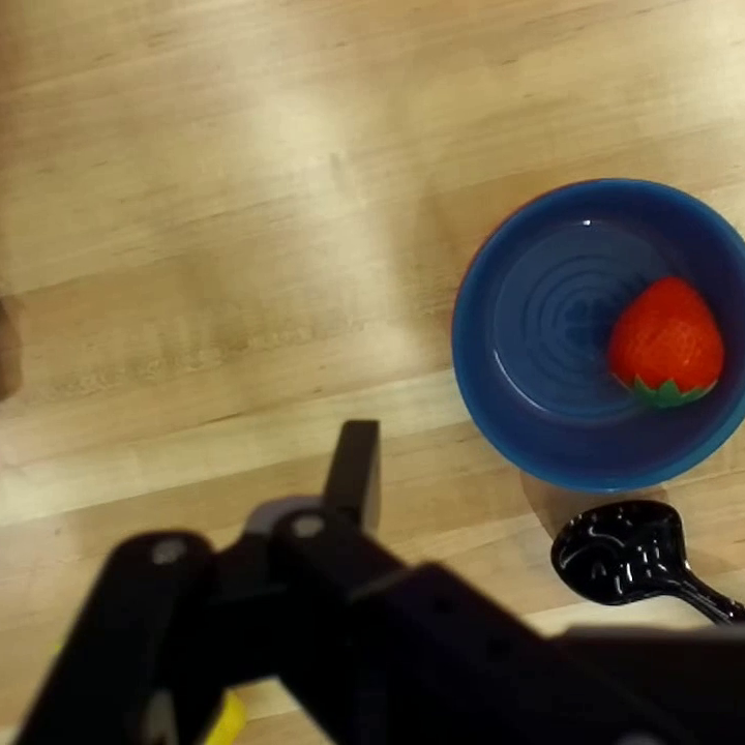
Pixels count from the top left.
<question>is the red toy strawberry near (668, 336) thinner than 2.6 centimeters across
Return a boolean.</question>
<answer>false</answer>
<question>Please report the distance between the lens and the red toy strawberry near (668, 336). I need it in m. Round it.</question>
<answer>0.29 meters</answer>
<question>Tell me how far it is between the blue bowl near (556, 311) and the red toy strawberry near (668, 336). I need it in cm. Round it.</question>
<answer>5 centimeters</answer>
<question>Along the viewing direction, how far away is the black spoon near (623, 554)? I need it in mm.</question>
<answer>345 millimeters</answer>
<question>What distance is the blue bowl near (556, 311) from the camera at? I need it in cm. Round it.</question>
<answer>32 centimeters</answer>
